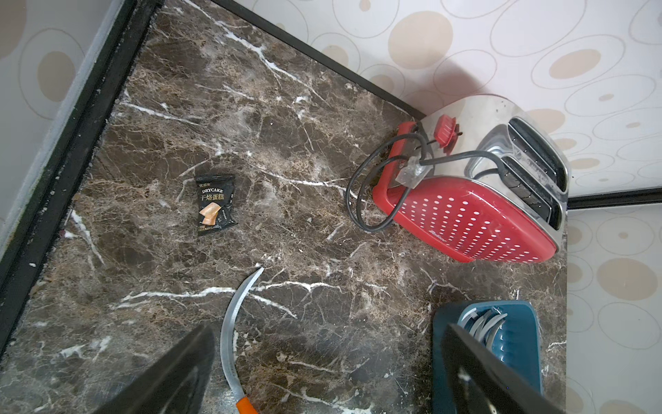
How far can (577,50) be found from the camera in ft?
1.190

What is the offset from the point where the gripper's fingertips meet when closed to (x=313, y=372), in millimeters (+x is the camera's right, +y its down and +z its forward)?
(-24, 197, 274)

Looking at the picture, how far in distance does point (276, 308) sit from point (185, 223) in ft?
0.577

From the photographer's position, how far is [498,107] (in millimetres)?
320

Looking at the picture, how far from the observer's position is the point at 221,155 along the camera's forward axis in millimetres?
351

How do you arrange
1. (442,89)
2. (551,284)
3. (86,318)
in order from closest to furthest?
(86,318), (442,89), (551,284)

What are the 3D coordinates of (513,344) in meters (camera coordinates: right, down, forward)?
(0.416, 0.290, 0.521)

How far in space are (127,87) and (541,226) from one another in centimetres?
59.2

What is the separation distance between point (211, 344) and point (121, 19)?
1.627 feet

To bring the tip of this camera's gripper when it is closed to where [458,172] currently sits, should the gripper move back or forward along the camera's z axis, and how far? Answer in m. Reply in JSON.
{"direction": "forward", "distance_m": 0.213}

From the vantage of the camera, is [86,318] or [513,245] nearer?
[86,318]

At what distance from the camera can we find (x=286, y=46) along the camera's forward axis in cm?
41.0

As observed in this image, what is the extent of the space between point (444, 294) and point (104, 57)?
0.709 meters

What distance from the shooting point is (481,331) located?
507 mm

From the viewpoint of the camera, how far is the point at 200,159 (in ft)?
1.112

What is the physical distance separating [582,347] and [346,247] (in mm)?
809

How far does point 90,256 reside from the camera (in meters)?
0.281

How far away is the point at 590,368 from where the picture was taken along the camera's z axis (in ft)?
2.112

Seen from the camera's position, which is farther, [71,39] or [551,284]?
[551,284]

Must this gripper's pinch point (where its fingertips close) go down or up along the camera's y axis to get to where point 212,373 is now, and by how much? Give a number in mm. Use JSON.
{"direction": "down", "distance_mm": 163}

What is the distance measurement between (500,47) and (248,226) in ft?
1.619

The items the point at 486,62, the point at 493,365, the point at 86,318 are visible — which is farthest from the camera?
the point at 486,62

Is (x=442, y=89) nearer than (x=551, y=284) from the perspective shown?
Yes

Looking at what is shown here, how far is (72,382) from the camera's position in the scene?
264 millimetres

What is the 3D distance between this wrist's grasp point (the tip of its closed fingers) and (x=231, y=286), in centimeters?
28.6

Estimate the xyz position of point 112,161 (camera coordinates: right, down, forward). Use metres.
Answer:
(-0.279, -0.055, 0.300)

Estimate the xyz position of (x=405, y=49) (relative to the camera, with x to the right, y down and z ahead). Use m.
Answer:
(0.141, -0.268, 0.422)
